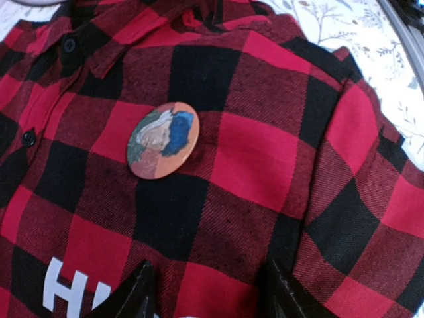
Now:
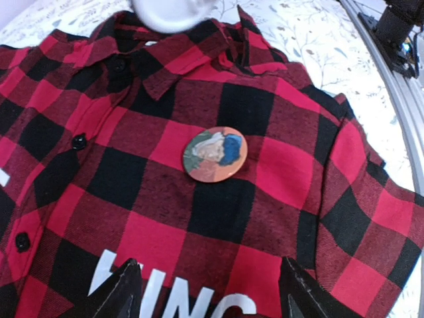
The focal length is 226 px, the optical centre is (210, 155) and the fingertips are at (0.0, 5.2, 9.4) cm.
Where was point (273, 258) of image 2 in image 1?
[231, 280]
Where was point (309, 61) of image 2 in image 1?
[303, 14]
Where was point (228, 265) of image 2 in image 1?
[174, 288]
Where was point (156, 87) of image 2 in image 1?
[101, 64]
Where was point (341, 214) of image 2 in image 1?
[336, 218]
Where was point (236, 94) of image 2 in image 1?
[189, 58]
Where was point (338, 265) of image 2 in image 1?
[325, 288]
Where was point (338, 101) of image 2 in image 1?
[339, 57]
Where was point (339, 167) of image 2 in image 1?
[339, 150]
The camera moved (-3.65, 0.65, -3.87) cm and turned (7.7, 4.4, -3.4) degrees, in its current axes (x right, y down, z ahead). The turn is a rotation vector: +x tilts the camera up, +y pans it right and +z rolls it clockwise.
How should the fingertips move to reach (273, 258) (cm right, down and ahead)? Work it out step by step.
In image 1: (231, 280)
Lens distortion: significant, but it mostly cancels in the depth
Without the rotation = (231, 280) rotated by (-7.7, -4.4, 3.4) degrees = (206, 323)
Parallax in x = 206 - 273 = -67 px
Pixels from centre = 206 - 210 = -4 px
Depth = (focal length · move right - pixels from centre · move ahead) / parallax = (226 · (-3.65) - (-4) · (-3.87)) / (-67) = (-824.9 - 15.48) / (-67) = -840.38 / (-67) = 12.5 cm
Right of the camera ≈ 3.9 cm
Down from the camera ≈ 6.3 cm
Offset = (right, down, depth) - fingertips = (3.9, 6.3, 12.5) - (0.0, 5.2, 9.4) = (3.9, 1.1, 3.1) cm
If I closed now, would that point be between the fingertips? no
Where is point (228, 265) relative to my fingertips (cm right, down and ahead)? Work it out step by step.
In image 1: (174, 288)
Lens distortion: significant, but it mostly cancels in the depth
Without the rotation = (174, 288) rotated by (-7.7, -4.4, 3.4) degrees = (142, 332)
Parallax in x = 142 - 228 = -86 px
Pixels from centre = 142 - 210 = -68 px
Depth = (focal length · move right - pixels from centre · move ahead) / parallax = (226 · (-3.65) - (-68) · (-3.87)) / (-86) = (-824.9 - 263.16) / (-86) = -1088.06 / (-86) = 12.7 cm
Right of the camera ≈ 1.1 cm
Down from the camera ≈ 6.7 cm
Offset = (right, down, depth) - fingertips = (1.1, 6.7, 12.7) - (0.0, 5.2, 9.4) = (1.1, 1.5, 3.3) cm
If I closed now, would that point be between the fingertips? no
